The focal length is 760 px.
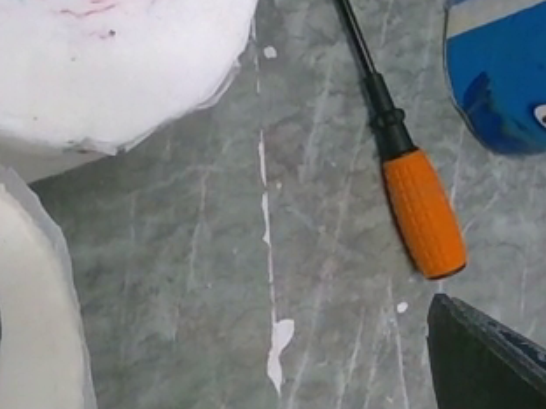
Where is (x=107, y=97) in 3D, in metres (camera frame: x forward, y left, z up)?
(0.157, 0.035, 0.022)

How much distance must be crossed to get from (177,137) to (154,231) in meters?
0.040

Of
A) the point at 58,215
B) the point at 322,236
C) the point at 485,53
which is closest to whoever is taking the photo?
the point at 58,215

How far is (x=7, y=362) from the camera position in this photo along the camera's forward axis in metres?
0.150

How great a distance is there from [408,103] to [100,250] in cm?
19.8

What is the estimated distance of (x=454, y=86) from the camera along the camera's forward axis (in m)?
0.429

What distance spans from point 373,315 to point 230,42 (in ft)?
0.713

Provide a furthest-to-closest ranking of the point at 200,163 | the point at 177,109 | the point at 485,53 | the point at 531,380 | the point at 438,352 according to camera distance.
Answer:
1. the point at 485,53
2. the point at 200,163
3. the point at 177,109
4. the point at 438,352
5. the point at 531,380

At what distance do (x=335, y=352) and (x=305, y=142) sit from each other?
9.8cm

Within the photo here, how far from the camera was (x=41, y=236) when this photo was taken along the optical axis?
158mm

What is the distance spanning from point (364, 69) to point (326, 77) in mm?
24

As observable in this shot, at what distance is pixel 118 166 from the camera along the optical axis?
0.943 feet

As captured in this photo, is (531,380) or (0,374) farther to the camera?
(0,374)

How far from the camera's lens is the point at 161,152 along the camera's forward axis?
0.302 meters

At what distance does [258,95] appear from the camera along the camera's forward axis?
1.107ft

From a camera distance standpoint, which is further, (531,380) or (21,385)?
(21,385)

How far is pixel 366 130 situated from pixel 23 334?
256 mm

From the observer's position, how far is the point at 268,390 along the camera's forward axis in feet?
1.056

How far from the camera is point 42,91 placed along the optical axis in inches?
5.83

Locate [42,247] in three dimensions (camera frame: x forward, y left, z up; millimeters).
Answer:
(157, 49, -9)

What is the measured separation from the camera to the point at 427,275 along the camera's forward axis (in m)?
0.381

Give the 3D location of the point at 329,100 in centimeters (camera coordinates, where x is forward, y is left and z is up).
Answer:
(36.7, -2.7, 5.0)
